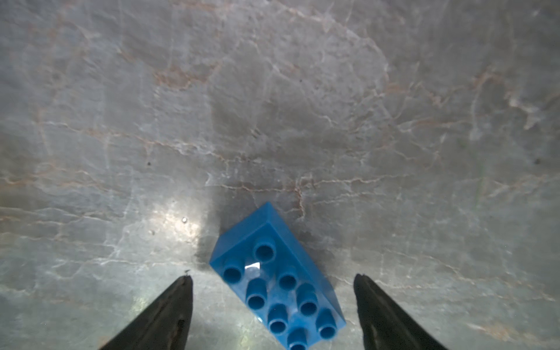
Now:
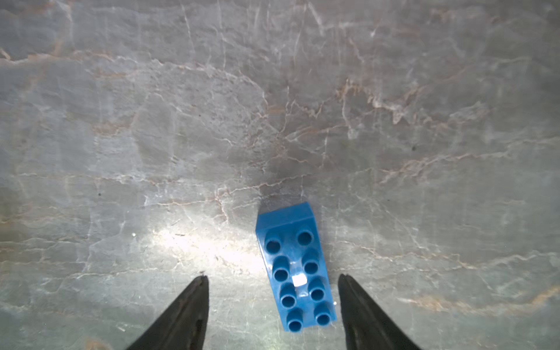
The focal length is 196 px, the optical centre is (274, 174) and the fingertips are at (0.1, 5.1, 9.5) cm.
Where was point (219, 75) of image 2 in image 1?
[338, 32]
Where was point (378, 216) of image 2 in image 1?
[474, 234]
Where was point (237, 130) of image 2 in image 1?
[343, 108]
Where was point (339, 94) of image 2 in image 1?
[474, 82]
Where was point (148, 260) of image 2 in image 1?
[195, 253]
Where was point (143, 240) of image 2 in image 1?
[195, 228]
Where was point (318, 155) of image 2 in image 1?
[430, 153]
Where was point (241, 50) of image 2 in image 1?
[373, 2]
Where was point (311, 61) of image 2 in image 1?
[454, 35]
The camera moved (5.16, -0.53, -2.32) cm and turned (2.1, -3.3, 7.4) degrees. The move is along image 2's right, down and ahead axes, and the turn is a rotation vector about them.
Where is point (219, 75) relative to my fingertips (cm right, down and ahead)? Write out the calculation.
In image 1: (338, 32)
Lens distortion: small
Corrected for the turn = (338, 32) rotated by (-2.1, 3.3, -7.4) degrees = (330, 33)
Shift in x = 330 - 219 = 111 px
Pixels from centre = 330 - 274 = 56 px
Depth = (focal length * move right - pixels from centre * move ahead) / shift = (196 * 5.16 - 56 * (-2.32)) / 111 = (1011.36 - (-129.92)) / 111 = 1141.28 / 111 = 10.3 cm
Right of the camera ≈ -2.9 cm
Down from the camera ≈ -4.8 cm
From the fingertips = (right, down, depth) - fingertips = (-2.9, -4.8, 10.3) - (0.1, 5.1, 9.5) = (-3.0, -9.9, 0.8) cm
Between the fingers? no
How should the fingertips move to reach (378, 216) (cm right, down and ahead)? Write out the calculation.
In image 1: (474, 234)
Lens distortion: small
Corrected for the turn = (474, 234) rotated by (-2.1, 3.3, -7.4) degrees = (508, 217)
Shift in x = 508 - 378 = 130 px
Pixels from centre = 508 - 274 = 234 px
Depth = (focal length * move right - pixels from centre * move ahead) / shift = (196 * 5.16 - 234 * (-2.32)) / 130 = (1011.36 - (-542.88)) / 130 = 1554.24 / 130 = 12.0 cm
Right of the camera ≈ 6.4 cm
Down from the camera ≈ 2.4 cm
From the fingertips = (right, down, depth) - fingertips = (6.4, 2.4, 12.0) - (0.1, 5.1, 9.5) = (6.3, -2.7, 2.5) cm
Between the fingers? no
